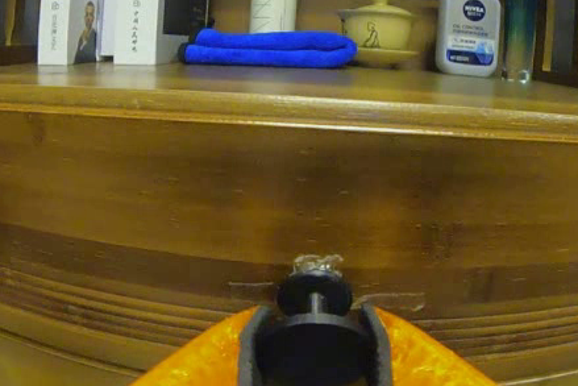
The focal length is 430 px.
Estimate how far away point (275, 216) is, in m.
0.148
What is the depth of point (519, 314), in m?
0.157
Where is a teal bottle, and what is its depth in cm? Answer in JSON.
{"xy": [520, 20], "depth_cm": 39.7}
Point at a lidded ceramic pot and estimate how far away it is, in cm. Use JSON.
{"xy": [375, 28], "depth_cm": 39.0}
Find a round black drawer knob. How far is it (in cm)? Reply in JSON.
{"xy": [316, 337], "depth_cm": 11.6}
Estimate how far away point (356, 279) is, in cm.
15.3
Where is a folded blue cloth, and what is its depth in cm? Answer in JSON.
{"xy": [269, 46], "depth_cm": 32.8}
